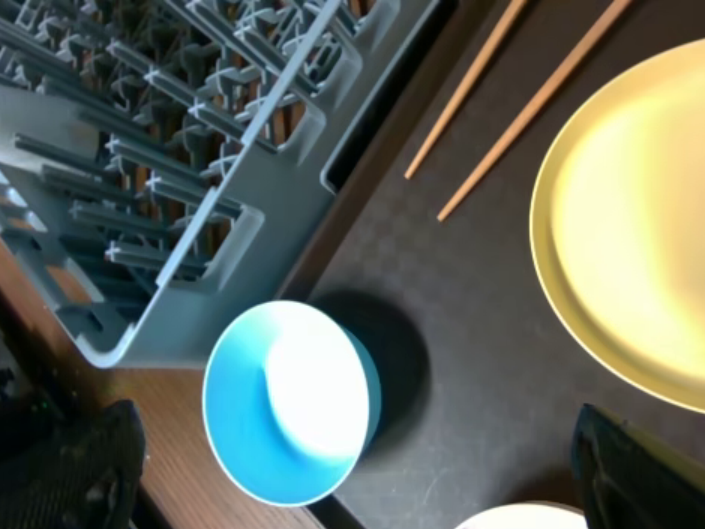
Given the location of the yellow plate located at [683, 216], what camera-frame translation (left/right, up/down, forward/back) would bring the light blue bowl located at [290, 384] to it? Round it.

21 cm to the right, 11 cm up, 9 cm back

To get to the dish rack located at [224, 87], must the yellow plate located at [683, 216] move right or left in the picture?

left

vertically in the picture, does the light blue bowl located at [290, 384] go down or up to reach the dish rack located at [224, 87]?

up

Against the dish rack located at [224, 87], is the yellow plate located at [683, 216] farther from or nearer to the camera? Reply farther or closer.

closer

